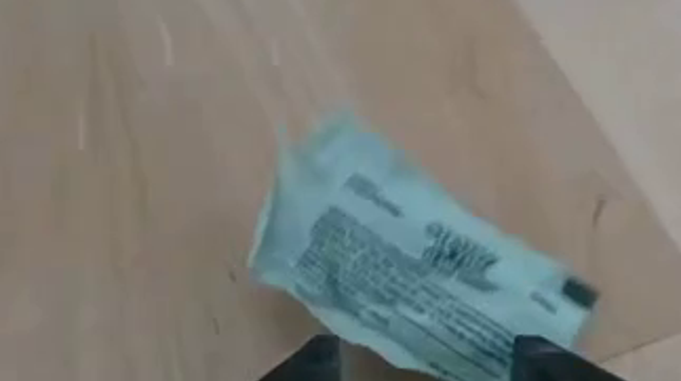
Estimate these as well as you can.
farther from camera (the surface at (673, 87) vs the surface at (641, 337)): The surface at (673, 87)
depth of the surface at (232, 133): 14 cm
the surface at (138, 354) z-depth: 11 cm
